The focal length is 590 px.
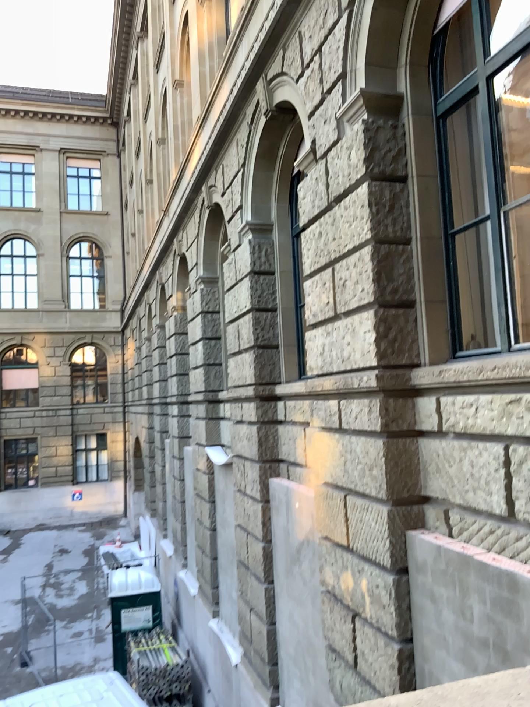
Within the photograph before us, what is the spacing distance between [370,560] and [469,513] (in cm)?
114

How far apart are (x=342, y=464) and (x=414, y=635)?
1.36 metres

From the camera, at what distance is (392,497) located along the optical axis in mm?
4562

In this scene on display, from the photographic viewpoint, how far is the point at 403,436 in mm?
4539

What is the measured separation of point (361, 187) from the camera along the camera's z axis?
4.78 meters

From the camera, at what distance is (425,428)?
14.5ft

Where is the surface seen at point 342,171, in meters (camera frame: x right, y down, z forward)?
(0.66, -1.46, 4.93)

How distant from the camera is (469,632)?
3.65 m

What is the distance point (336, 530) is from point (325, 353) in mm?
1482

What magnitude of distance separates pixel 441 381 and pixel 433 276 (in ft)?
3.00

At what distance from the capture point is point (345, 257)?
4879mm

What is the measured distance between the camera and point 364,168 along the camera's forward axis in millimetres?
4758

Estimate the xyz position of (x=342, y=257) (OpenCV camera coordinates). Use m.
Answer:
(0.65, -0.74, 4.89)

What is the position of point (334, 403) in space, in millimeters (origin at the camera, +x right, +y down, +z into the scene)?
(587, 480, 4926)

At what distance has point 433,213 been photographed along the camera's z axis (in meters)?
4.73

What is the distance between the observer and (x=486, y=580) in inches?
138
